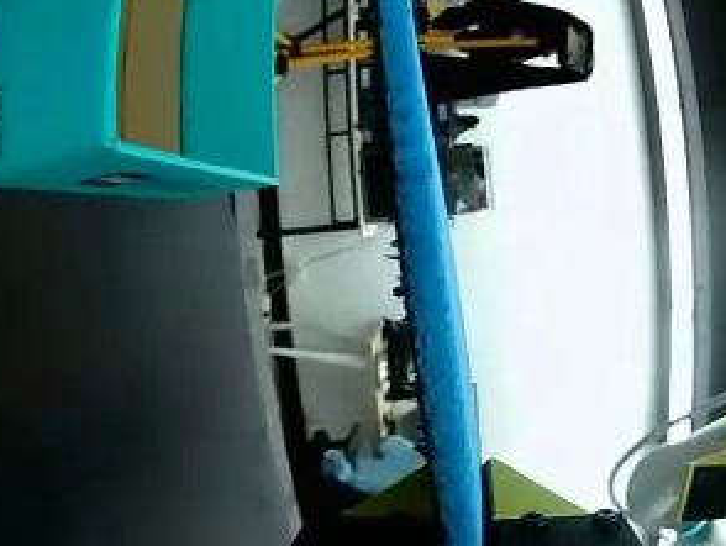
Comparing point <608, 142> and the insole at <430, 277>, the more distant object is point <608, 142>.
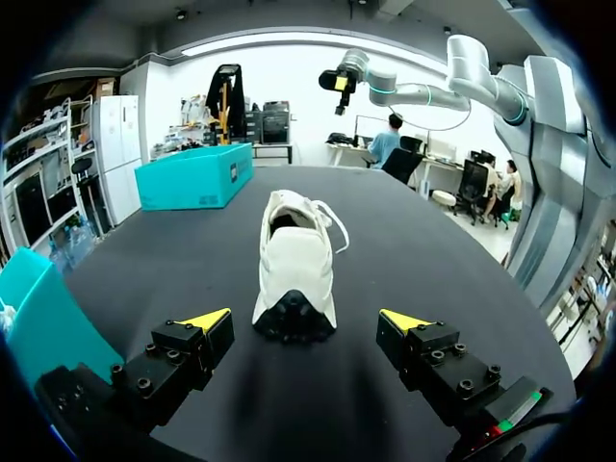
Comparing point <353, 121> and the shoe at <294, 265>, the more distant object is point <353, 121>.
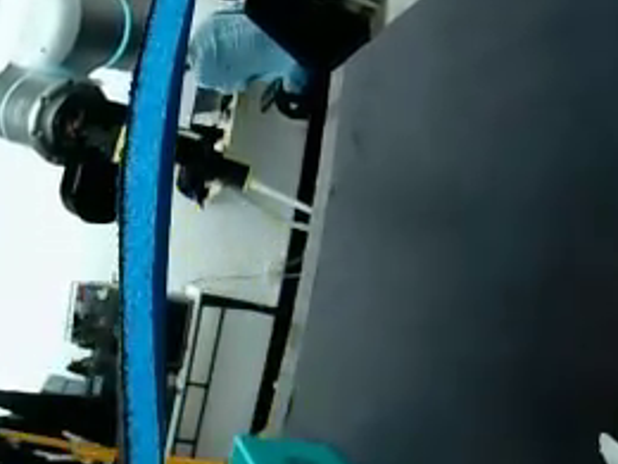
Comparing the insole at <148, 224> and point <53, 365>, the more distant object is point <53, 365>.
